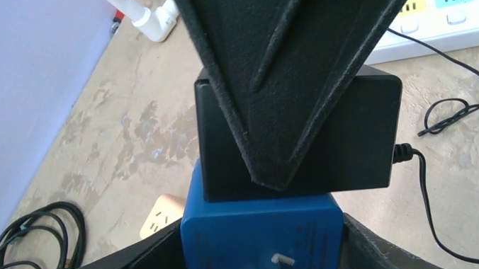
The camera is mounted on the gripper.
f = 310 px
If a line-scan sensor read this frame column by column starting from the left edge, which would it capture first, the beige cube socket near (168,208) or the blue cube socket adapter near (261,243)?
the beige cube socket

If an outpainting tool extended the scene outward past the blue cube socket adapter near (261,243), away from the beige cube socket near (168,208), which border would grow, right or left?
right

